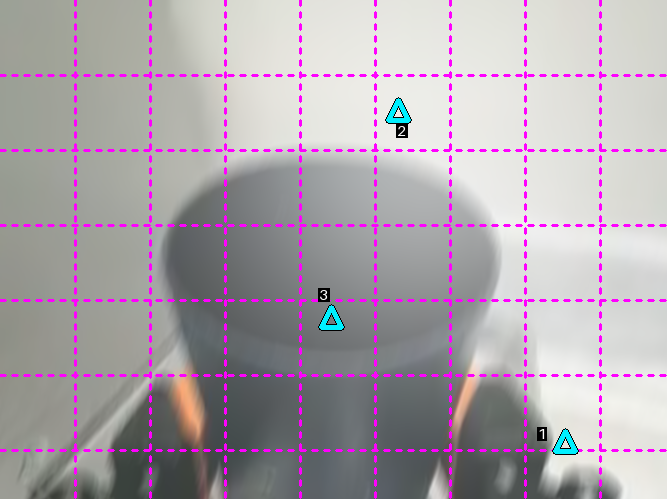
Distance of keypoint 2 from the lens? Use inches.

12.9

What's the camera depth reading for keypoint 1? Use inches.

10.9

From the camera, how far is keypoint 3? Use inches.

6.1

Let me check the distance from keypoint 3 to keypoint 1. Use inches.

8.1

